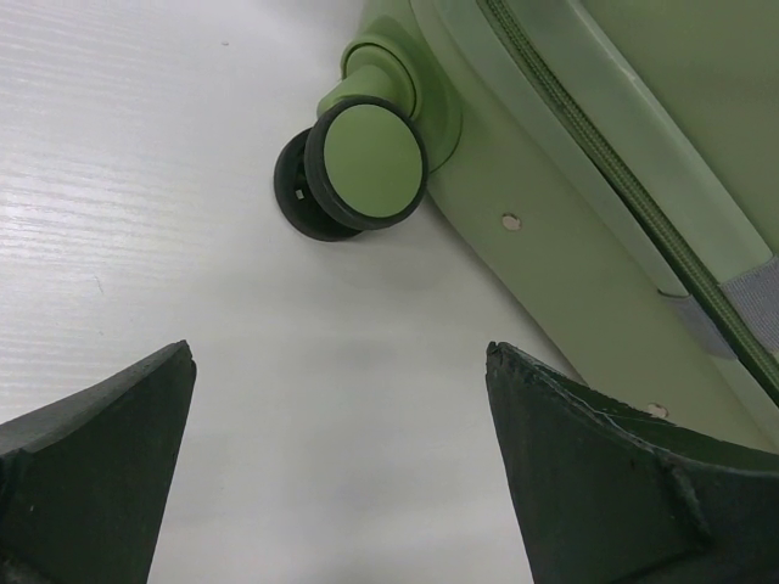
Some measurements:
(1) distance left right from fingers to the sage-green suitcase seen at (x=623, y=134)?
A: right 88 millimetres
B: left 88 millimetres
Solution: A
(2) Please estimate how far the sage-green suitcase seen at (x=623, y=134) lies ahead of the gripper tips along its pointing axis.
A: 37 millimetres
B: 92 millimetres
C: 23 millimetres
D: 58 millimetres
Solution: D
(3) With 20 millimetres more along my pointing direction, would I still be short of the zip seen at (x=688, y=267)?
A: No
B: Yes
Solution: B
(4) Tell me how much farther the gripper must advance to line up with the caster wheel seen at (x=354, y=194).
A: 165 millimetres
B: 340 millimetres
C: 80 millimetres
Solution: C
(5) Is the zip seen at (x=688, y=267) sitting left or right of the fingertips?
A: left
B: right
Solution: B
